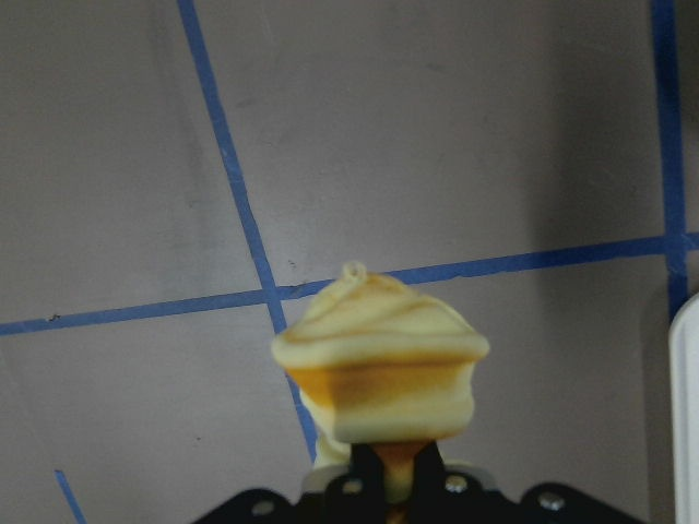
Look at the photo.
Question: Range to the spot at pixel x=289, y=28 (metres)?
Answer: about 0.277 m

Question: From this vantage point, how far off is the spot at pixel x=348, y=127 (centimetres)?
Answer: about 28.7 cm

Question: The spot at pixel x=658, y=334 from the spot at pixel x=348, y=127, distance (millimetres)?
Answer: about 210 mm

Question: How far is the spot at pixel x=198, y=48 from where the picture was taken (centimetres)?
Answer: about 29.2 cm

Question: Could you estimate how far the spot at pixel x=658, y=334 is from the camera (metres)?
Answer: about 0.286 m

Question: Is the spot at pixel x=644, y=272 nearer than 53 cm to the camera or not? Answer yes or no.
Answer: yes

